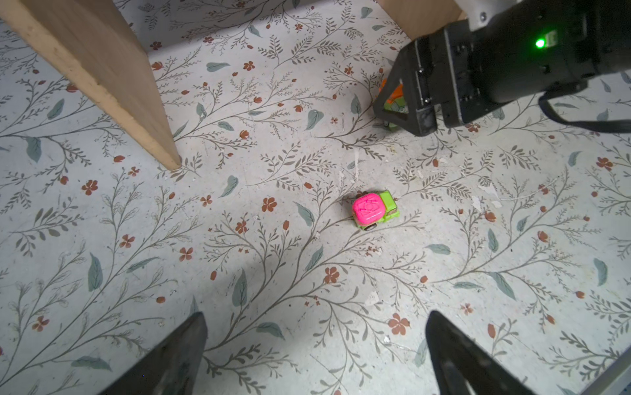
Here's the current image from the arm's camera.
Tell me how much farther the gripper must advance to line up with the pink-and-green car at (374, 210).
Approximately 12.1 cm
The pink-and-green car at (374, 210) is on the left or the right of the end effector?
Right
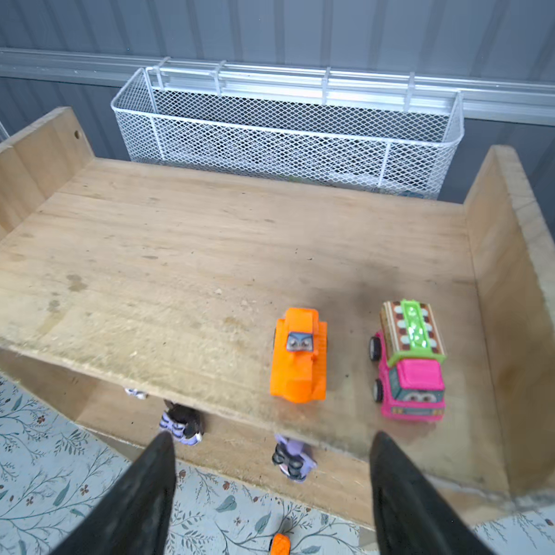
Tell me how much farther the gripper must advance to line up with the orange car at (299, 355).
Approximately 6.1 cm
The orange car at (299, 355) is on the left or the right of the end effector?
Right
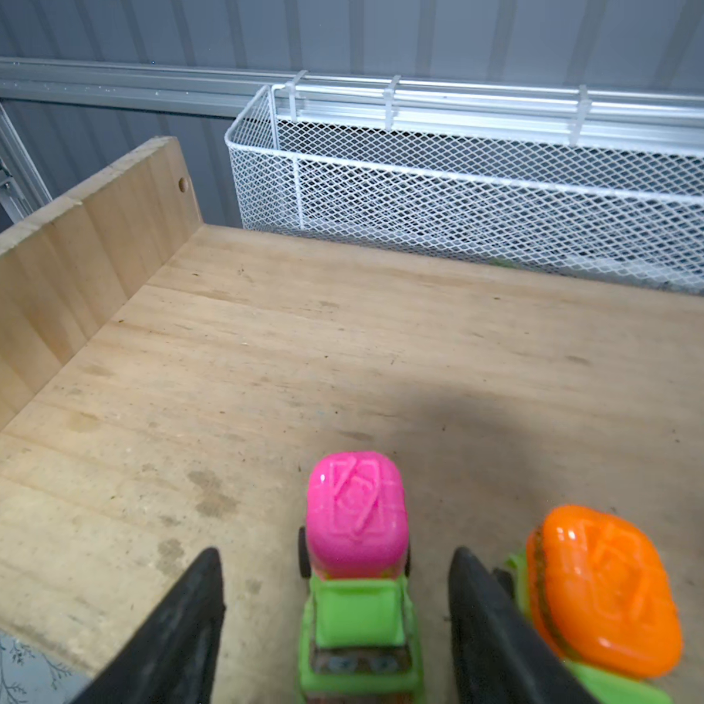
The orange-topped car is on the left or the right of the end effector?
Right
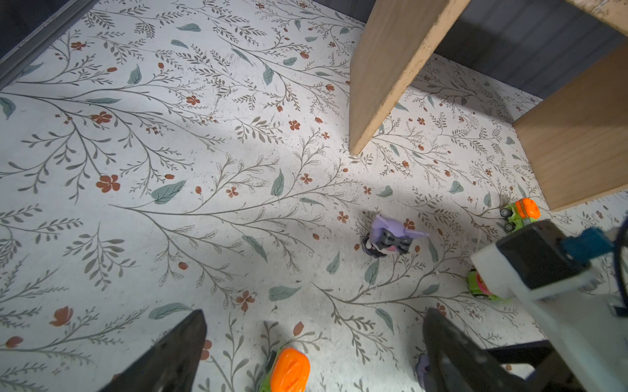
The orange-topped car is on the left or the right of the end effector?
Left
